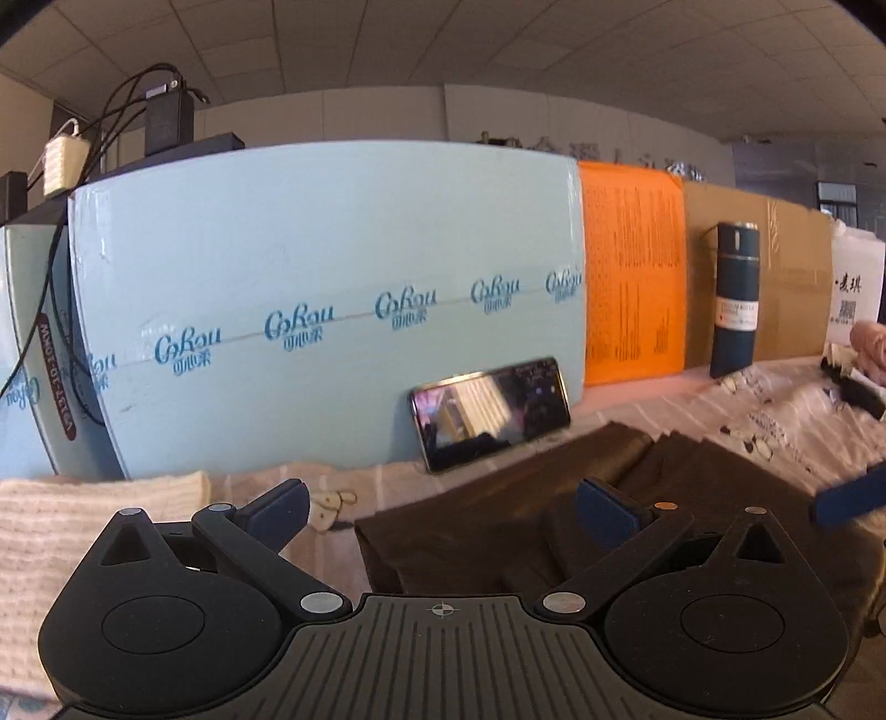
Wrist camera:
To grasp the phone, what opening width is needed (inches)? A rough figure will do. 3 inches
Give the depth of the dark blue flask relative to the camera. Give it in inches. A rough figure will do. 17 inches
I'd like to know the distance between the cardboard box located at x=787, y=277 and the phone located at x=494, y=409. Give it in inches. A rough figure will do. 23 inches
What's the distance to the phone from the camera position (inches)? A rough figure will do. 14 inches
From the camera's point of view, is the orange sheet or the light blue carton farther away? The orange sheet
What's the as-the-crow-flies distance from the dark blue flask located at x=735, y=300 to the dark brown garment located at x=498, y=525 (inches)? A rough figure will do. 18 inches
